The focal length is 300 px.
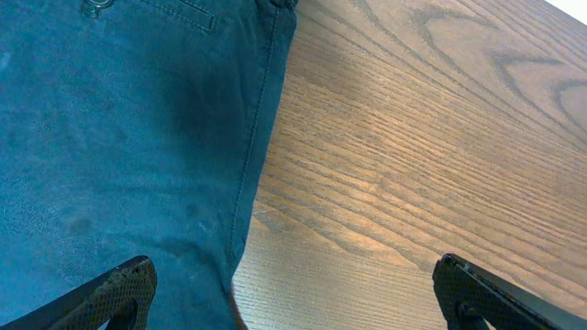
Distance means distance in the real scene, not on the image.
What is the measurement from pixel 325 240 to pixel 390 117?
13.8 centimetres

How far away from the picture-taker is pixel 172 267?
215 millimetres

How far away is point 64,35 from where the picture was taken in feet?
0.570

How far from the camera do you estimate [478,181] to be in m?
0.326

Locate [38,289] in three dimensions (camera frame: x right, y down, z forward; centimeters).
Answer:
(-15.2, 7.3, 17.3)

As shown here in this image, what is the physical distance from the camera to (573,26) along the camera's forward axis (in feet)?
1.218

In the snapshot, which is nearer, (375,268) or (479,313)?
(479,313)

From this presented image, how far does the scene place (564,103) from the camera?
0.364m

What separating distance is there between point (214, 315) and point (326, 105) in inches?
7.97

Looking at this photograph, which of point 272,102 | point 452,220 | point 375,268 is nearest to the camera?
point 272,102

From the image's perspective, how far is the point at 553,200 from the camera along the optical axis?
13.96 inches

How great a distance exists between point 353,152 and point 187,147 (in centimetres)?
15.3

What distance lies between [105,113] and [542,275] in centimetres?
46.7

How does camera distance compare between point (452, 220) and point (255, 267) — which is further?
point (452, 220)

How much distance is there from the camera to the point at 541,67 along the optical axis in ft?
1.169

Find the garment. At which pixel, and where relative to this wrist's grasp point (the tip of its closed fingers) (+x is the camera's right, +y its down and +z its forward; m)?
[119, 137], offset (-0.109, -0.051, 0.089)

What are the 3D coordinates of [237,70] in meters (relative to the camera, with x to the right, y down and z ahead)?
(-0.045, -0.073, 0.227)

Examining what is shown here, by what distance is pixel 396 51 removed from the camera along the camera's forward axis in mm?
304
